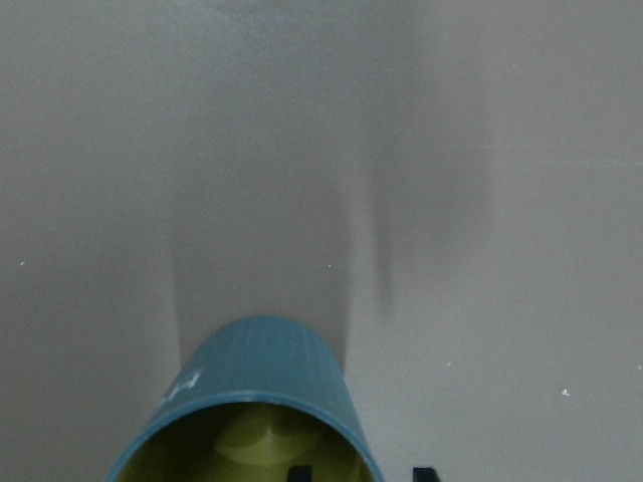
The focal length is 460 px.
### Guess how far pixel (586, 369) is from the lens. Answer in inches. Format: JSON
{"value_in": 9.4}

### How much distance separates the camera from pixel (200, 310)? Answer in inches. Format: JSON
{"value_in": 8.7}

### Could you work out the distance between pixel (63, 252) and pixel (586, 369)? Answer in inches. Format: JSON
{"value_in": 10.4}

